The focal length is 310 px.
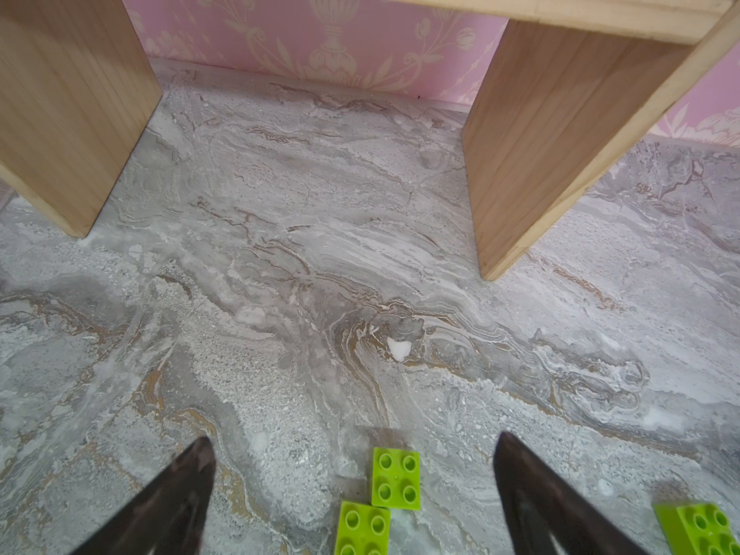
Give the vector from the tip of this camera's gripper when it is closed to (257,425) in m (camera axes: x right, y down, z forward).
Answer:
(-0.079, 0.053, 0.132)

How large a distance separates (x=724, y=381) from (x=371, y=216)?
0.352m

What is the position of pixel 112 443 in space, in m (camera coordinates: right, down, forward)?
(-0.180, 0.108, 0.211)

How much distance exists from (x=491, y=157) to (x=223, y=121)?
305 mm

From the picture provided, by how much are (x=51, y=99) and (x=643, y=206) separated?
0.595 meters

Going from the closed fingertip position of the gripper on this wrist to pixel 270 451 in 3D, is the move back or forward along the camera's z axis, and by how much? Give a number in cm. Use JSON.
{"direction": "forward", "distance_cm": 12.7}

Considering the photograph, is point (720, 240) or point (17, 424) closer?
point (17, 424)

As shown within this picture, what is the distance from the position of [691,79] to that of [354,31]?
1.181ft

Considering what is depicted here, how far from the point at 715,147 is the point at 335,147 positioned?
21.01 inches

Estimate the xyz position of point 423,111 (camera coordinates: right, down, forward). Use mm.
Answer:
(71, -207, 415)

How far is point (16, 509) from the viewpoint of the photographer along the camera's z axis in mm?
189

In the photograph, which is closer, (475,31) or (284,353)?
(284,353)

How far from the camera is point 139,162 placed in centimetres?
31.9

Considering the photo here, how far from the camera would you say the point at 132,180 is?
30.8cm

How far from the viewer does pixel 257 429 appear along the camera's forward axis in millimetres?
227

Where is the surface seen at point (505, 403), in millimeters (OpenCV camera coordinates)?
(110, 96, 261)

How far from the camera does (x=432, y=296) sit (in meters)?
0.296

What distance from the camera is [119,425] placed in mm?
216

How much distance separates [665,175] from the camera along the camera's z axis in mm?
415

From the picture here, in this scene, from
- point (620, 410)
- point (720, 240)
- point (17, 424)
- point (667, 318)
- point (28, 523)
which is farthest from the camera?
point (720, 240)

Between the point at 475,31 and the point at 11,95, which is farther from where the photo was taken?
the point at 475,31

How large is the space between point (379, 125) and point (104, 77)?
0.284m

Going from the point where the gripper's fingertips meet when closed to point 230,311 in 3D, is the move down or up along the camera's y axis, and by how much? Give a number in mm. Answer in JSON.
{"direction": "up", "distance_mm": 22}

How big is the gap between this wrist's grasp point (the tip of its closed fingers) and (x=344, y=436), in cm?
15.3

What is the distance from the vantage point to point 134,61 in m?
0.312

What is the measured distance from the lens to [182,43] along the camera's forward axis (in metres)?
0.410

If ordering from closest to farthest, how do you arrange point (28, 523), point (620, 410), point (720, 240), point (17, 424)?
point (28, 523) < point (17, 424) < point (620, 410) < point (720, 240)
